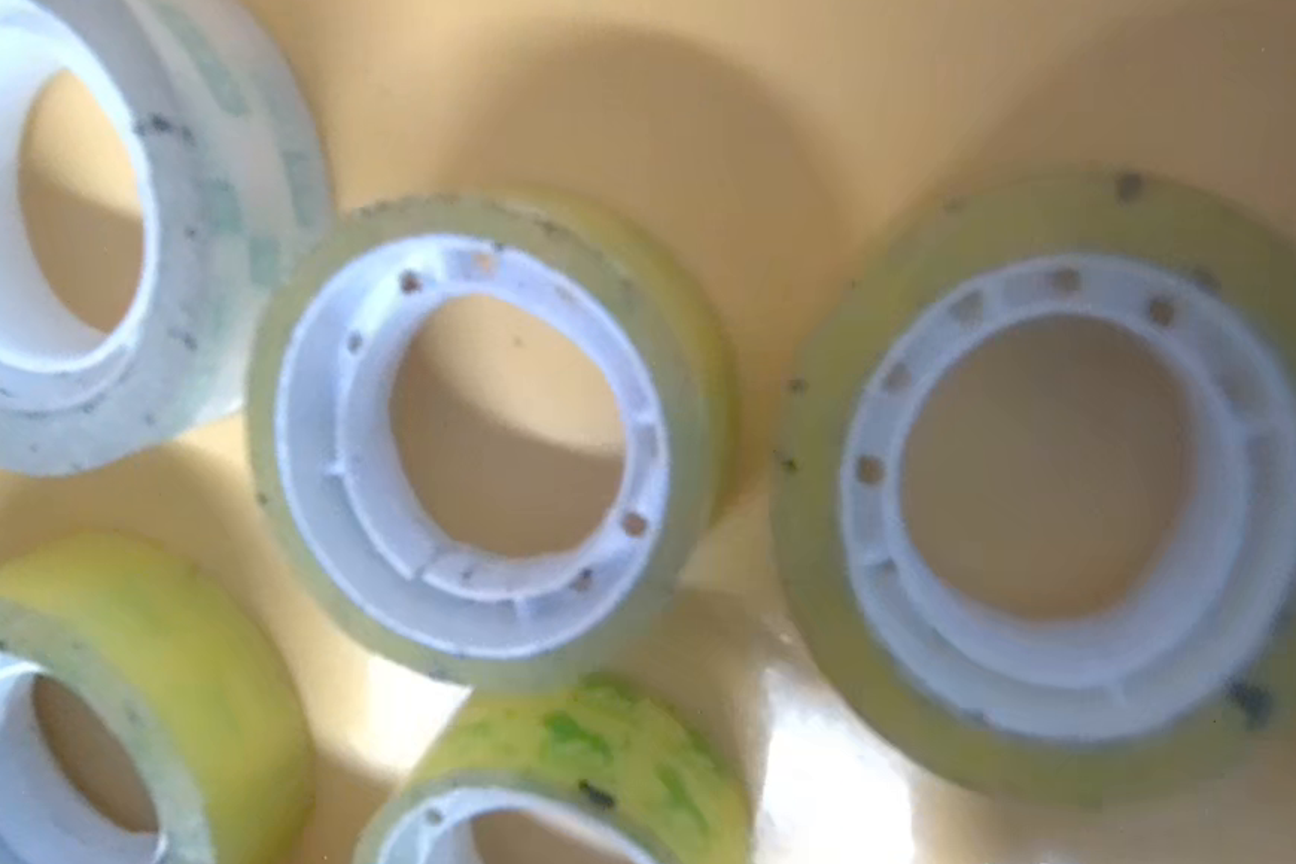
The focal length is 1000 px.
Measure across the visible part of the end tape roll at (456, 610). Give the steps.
Real size ≈ 3.7 cm
Edge pixels: (490, 195), (490, 687)
Size in pixels = 687 - 195 = 492 px
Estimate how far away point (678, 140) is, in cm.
8.8
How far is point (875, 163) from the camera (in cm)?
8.5
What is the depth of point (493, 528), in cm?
9.8
